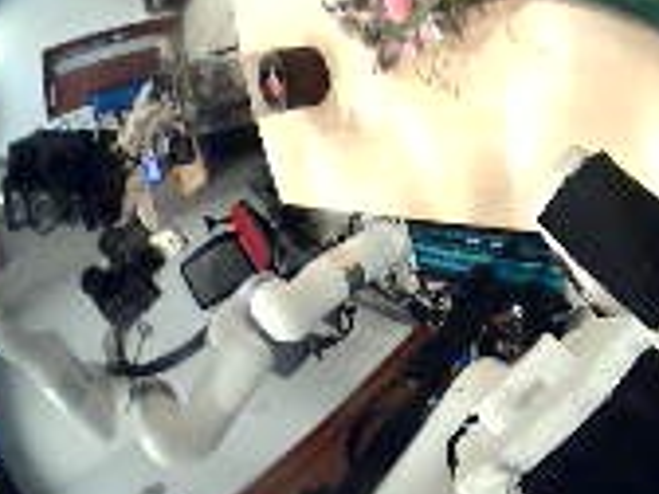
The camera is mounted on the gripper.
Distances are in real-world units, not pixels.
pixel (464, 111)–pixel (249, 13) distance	0.649 m
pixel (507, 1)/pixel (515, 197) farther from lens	Pixel (515, 197)
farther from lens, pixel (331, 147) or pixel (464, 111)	Pixel (331, 147)
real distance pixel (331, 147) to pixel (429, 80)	0.298 m
